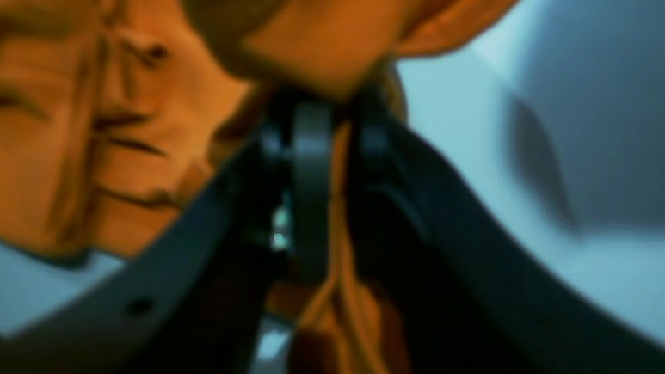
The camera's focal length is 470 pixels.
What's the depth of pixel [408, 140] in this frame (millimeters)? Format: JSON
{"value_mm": 92}
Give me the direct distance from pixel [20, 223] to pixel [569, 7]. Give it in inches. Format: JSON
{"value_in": 11.1}
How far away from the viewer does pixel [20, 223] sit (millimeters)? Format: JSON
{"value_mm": 254}
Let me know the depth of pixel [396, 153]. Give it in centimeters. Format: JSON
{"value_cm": 8.8}
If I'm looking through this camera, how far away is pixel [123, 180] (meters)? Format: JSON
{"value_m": 0.225}
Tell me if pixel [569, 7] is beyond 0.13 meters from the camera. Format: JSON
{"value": true}
